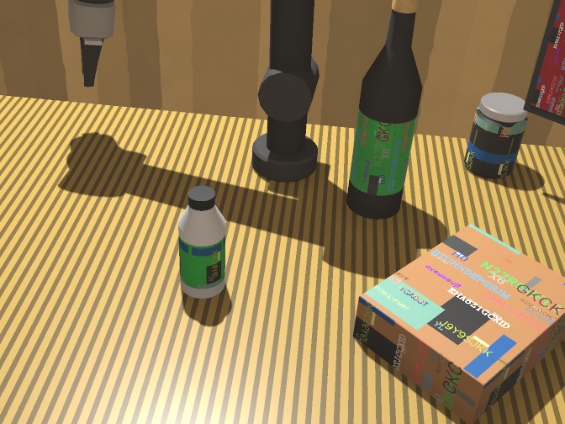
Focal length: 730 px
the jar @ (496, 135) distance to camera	1.048 metres
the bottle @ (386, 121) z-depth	0.907 metres
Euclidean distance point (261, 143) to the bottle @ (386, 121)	0.233 metres
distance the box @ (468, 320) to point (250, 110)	0.657 metres
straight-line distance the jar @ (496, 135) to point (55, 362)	0.673 metres
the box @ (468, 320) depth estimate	0.759 metres
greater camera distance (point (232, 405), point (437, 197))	point (437, 197)
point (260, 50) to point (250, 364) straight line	0.624 metres
